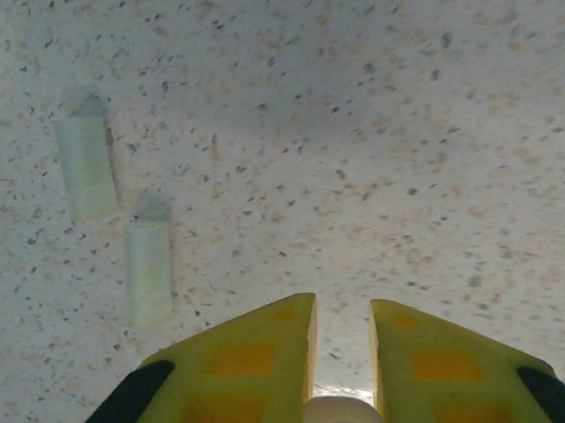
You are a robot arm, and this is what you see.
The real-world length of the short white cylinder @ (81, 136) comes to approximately 0.04 meters.
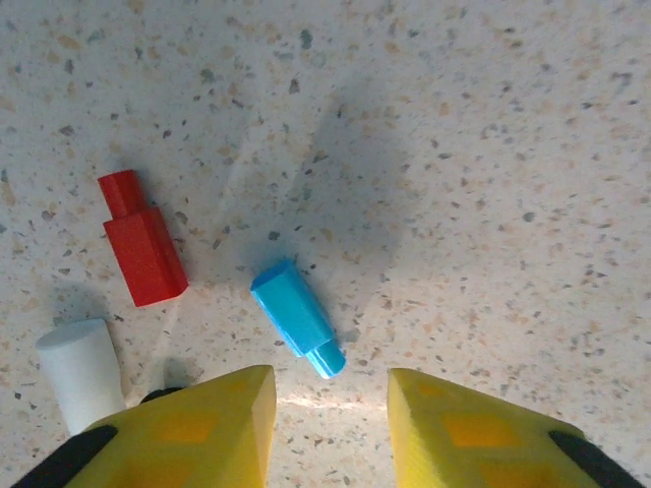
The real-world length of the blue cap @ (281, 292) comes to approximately 0.04 meters.
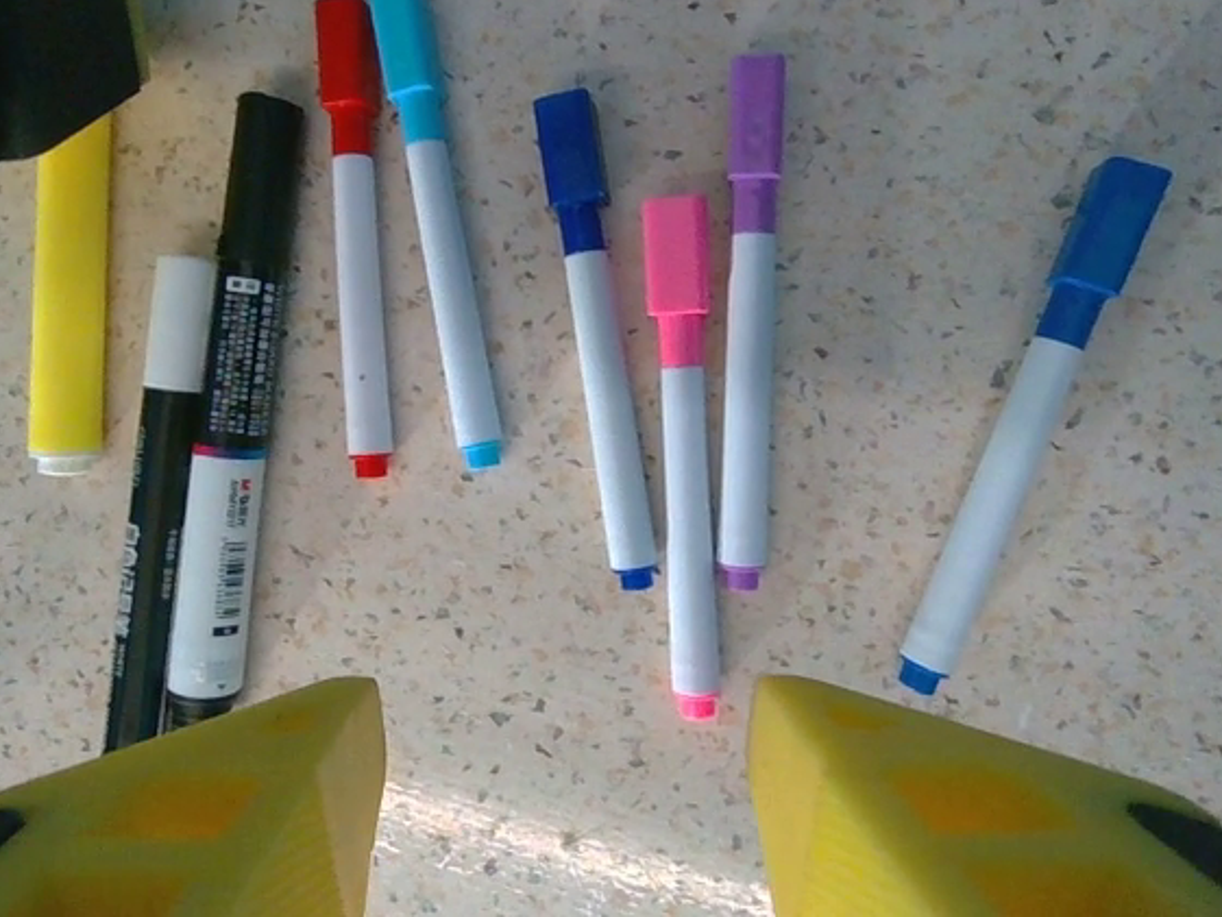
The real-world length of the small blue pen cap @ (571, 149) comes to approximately 0.03 meters.
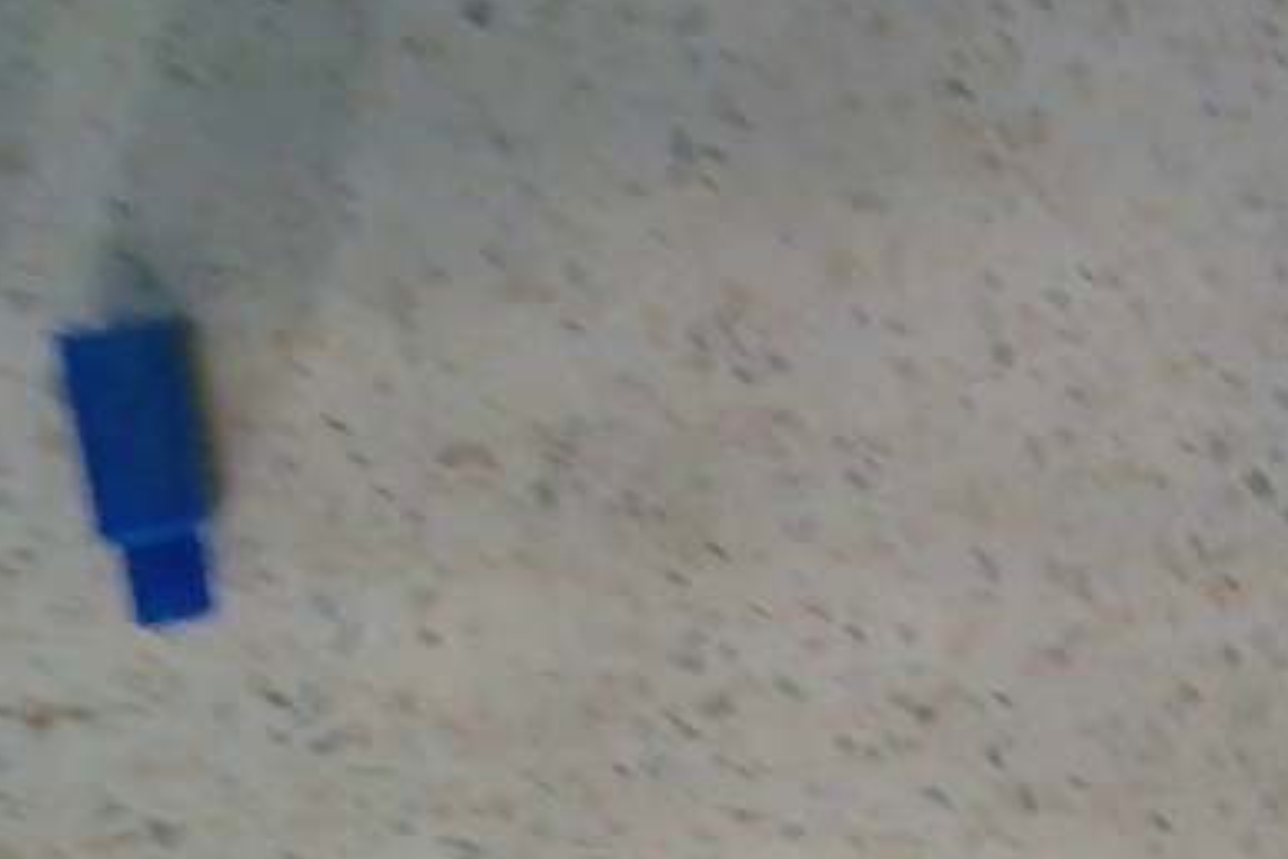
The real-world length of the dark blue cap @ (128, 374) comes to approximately 0.03 meters.
